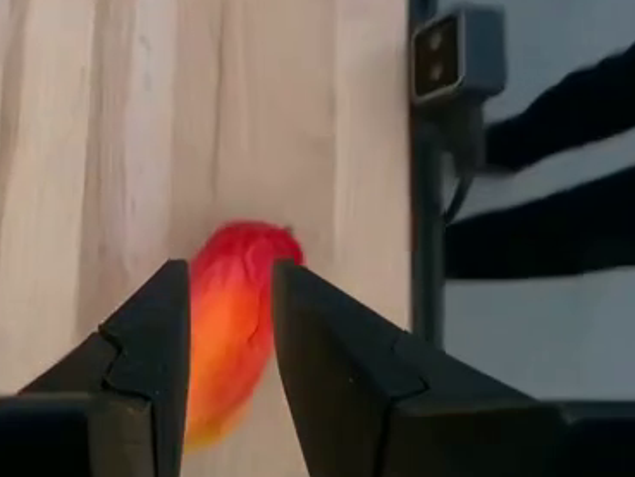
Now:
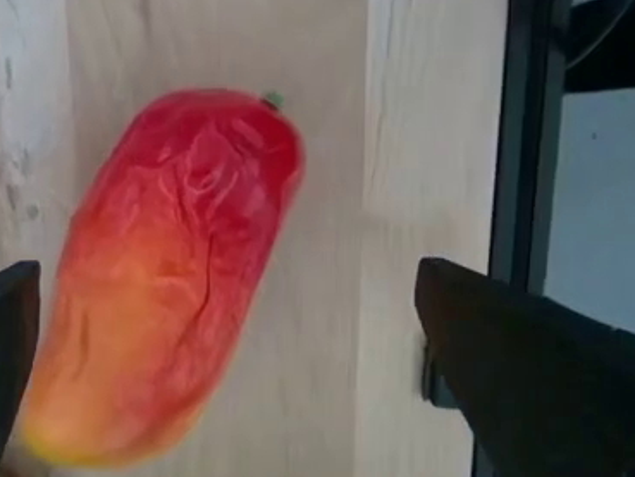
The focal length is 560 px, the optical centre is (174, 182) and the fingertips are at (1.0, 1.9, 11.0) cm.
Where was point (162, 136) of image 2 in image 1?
[234, 241]
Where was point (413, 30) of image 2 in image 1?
[360, 202]
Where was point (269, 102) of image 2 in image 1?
[287, 231]
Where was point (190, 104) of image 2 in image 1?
[247, 226]
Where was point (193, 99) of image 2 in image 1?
[248, 224]
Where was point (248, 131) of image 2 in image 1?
[278, 243]
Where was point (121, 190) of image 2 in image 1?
[213, 266]
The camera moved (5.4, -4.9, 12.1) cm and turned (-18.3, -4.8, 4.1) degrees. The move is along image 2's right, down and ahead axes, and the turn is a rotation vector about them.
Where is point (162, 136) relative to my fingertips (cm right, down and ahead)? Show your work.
Same point in image 1: (234, 241)
Lens distortion: small
Corrected for the turn = (234, 241) rotated by (18.3, 4.8, -4.1) degrees = (282, 53)
Shift in x = 282 - 162 = 120 px
Pixels from centre = 282 - 174 = 108 px
Depth = (focal length * move right - pixels from centre * move ahead) / shift = (560 * 5.4 - 108 * 12.1) / 120 = (3024 - 1306.8) / 120 = 1717.2 / 120 = 14.3 cm
Right of the camera = (x - centre x) * depth / focal length = (162 - 174) * 14.3 / 560 = -0.3 cm
Down from the camera = (y - centre y) * depth / focal length = (136 - 182) * 14.3 / 560 = -1.2 cm
From the fingertips = (right, down, depth) - fingertips = (-0.3, -1.2, 14.3) - (1.0, 1.9, 11.0) = (-1.3, -3.1, 3.3) cm
If I closed now, would that point be between the fingertips? no
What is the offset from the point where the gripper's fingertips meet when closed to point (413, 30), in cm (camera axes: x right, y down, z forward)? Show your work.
Same point in image 1: (360, 202)
Lens distortion: small
Corrected for the turn = (360, 202) rotated by (18.3, 4.8, -4.1) degrees = (418, 0)
Shift in y = 0 - 30 = -30 px
Pixels from centre = 0 - 182 = -182 px
Depth = (focal length * move down - pixels from centre * move ahead) / shift = (560 * (-4.9) - (-182) * 12.1) / (-30) = (-2744 - (-2202.2)) / (-30) = -541.8 / (-30) = 18.1 cm
Right of the camera = (x - centre x) * depth / focal length = (413 - 174) * 18.1 / 560 = 7.7 cm
Down from the camera = (y - centre y) * depth / focal length = (30 - 182) * 18.1 / 560 = -4.9 cm
From the fingertips = (right, down, depth) - fingertips = (7.7, -4.9, 18.1) - (1.0, 1.9, 11.0) = (6.7, -6.8, 7.1) cm
If I closed now, would that point be between the fingertips? no
